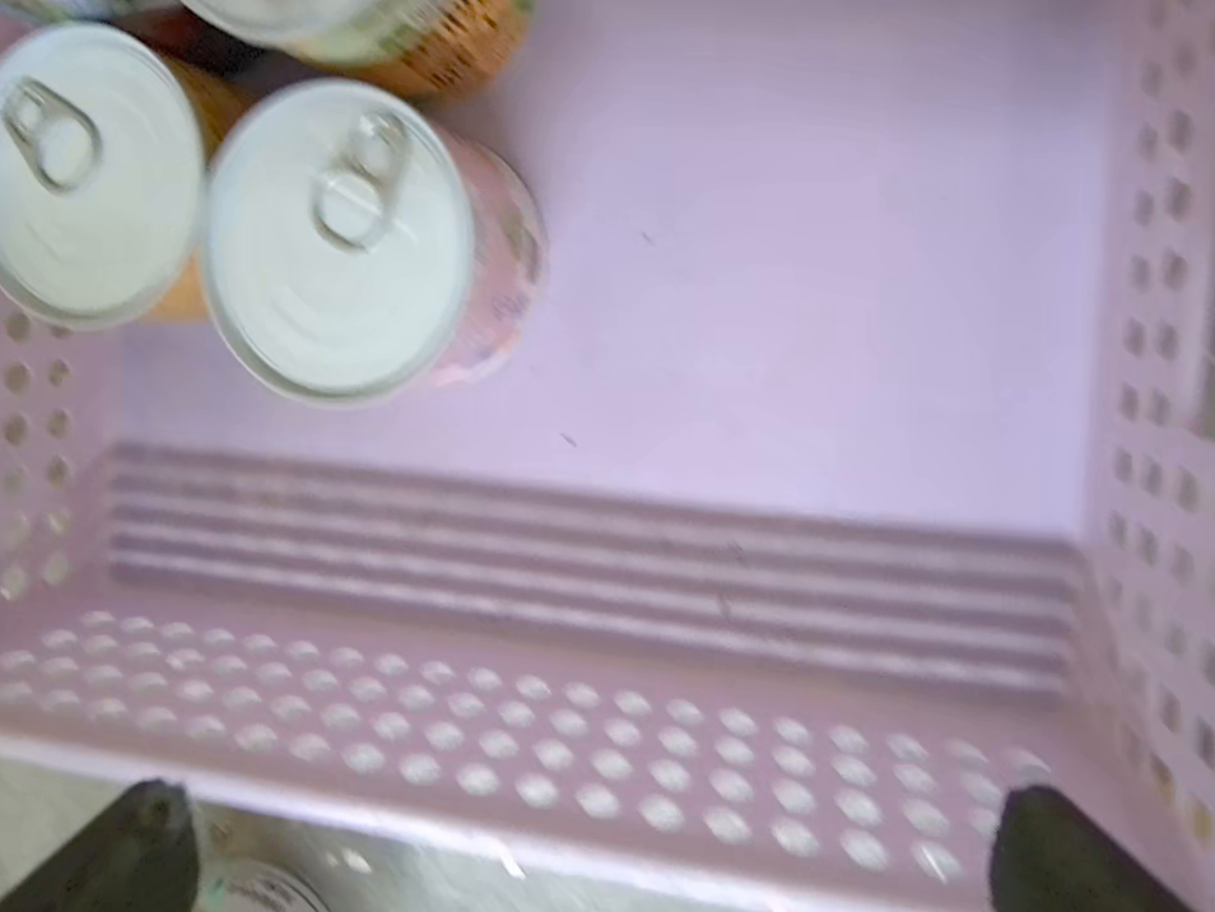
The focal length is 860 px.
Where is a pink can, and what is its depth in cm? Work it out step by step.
Position in the image: (368, 222)
Edge pixels: (304, 399), (422, 117)
Span in the image = sqrt((422 - 304)^2 + (399 - 117)^2) = 306 px
True span ≈ 7.3 cm
Depth = focal length * true span / span in the image = 860 * 7.3 / 306 = 20.5 cm
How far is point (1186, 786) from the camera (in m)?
0.175
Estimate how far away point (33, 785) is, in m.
0.316
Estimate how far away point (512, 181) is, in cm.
25.3
